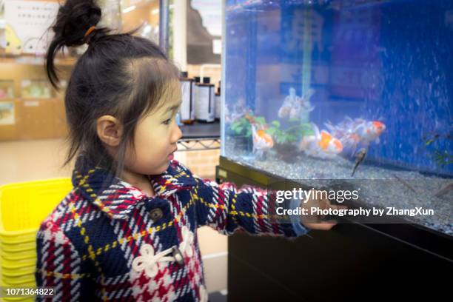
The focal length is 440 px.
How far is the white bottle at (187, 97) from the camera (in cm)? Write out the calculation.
Endpoints: (187, 71), (186, 123)
Real size ≈ 24.3 cm
Apparent size = √((187 - 186)² + (123 - 71)²) = 52 px
Distance from the camera = focal length × real size / apparent size = 440 × 24.3 / 52 = 205.6 cm
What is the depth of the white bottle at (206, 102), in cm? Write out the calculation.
Endpoints: (205, 76), (204, 122)
Real size ≈ 21.6 cm
Apparent size = √((205 - 204)² + (122 - 76)²) = 46 px
Distance from the camera = focal length × real size / apparent size = 440 × 21.6 / 46 = 206.6 cm
